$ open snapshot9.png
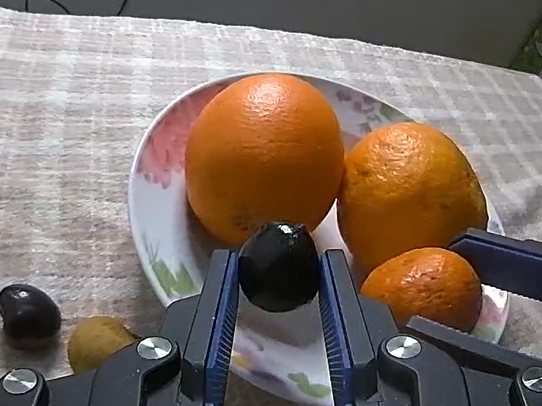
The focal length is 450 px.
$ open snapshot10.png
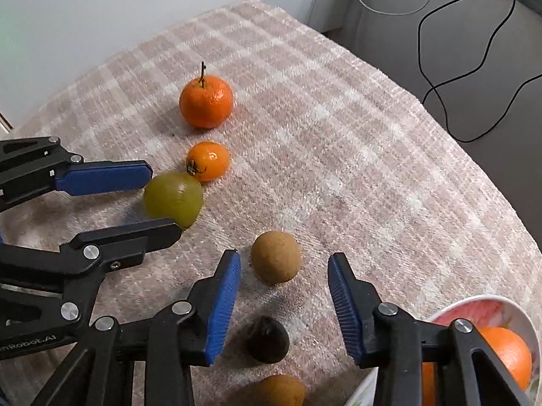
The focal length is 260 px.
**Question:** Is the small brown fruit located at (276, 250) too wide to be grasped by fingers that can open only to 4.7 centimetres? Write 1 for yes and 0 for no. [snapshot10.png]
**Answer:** 0

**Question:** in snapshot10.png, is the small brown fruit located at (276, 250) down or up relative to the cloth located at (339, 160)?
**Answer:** down

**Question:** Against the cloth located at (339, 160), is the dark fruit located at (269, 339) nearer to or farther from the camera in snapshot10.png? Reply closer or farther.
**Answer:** closer

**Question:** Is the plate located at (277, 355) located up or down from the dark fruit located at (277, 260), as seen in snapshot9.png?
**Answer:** down

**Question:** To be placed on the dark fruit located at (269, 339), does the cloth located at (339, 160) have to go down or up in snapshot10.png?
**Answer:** down

